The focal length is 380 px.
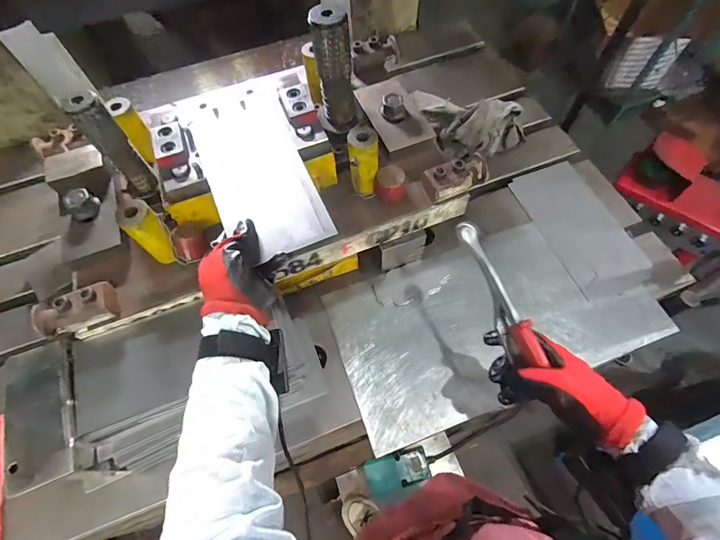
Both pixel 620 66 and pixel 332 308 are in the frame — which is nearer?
pixel 332 308

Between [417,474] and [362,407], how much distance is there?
0.747 metres

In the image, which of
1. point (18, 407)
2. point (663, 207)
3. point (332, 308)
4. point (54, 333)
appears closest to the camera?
point (18, 407)

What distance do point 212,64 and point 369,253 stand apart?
1.019 m

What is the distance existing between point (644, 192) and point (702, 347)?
2.809 feet

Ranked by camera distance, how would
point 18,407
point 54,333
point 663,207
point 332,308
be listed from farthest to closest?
point 663,207 → point 332,308 → point 54,333 → point 18,407

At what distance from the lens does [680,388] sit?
1.650m

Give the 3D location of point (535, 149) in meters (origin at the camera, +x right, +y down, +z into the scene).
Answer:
(0.353, -0.242, 0.770)

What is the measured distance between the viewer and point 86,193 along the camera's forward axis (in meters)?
0.550

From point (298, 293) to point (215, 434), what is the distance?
34.1 centimetres

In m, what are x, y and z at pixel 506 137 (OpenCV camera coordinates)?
(0.291, -0.263, 0.764)

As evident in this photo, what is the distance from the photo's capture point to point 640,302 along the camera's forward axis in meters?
0.620

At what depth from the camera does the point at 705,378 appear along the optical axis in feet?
5.079

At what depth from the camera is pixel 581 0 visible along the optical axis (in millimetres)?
1918

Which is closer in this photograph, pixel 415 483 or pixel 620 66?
pixel 415 483

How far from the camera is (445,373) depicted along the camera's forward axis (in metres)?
0.573

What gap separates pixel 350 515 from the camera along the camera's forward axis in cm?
116.8

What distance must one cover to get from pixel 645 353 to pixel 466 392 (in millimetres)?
1546

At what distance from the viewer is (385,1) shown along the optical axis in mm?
882

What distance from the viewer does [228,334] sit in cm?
35.9

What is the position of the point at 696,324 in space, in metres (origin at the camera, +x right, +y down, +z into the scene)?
(1.226, 0.200, 1.396)

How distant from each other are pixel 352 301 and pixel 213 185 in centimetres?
27.9

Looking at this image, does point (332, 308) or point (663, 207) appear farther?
point (663, 207)
